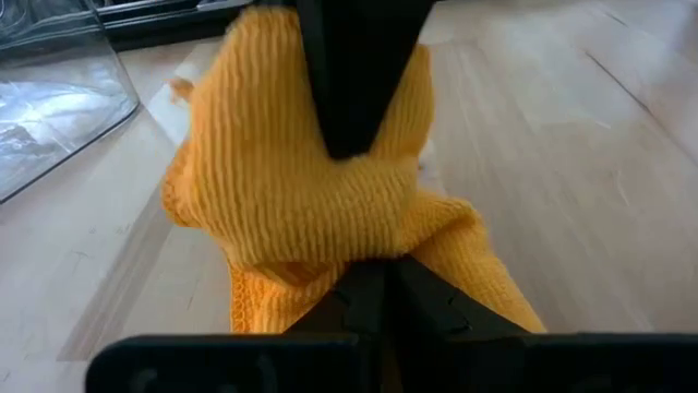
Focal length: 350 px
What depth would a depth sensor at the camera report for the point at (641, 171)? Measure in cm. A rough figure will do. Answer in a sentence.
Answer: In camera coordinates, the point at (641, 171) has a depth of 11 centimeters.
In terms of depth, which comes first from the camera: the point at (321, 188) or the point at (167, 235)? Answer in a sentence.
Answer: Of the point at (321, 188) and the point at (167, 235), the one in front from the camera's view is the point at (321, 188).
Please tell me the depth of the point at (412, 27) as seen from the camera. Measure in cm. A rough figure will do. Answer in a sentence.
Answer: The depth of the point at (412, 27) is 8 centimeters.
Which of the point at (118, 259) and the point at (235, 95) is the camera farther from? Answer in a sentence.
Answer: Checking the point at (118, 259) against the point at (235, 95), the farther from the camera turns out to be the point at (118, 259).
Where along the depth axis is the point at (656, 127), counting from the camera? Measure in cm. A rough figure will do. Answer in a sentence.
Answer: The camera is separated from the point at (656, 127) by 13 centimeters.
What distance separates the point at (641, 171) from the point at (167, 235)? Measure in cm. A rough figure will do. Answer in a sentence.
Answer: The actual distance between the point at (641, 171) and the point at (167, 235) is close to 16 centimeters.
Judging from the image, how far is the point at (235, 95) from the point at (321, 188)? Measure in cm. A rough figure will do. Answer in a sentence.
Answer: The real-world distance between the point at (235, 95) and the point at (321, 188) is approximately 3 centimeters.
